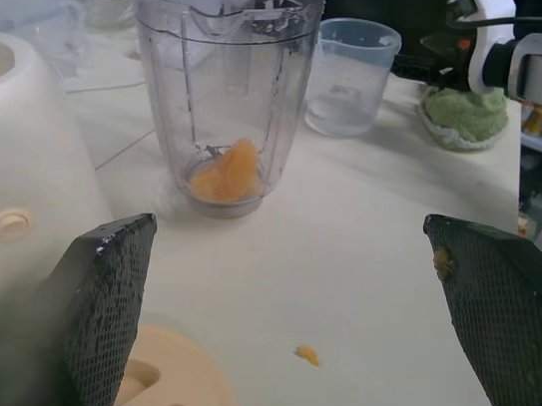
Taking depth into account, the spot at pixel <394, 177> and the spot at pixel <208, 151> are 222 mm apart.
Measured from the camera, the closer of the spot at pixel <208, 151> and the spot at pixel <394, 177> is the spot at pixel <208, 151>.
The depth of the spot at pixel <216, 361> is 240 mm.
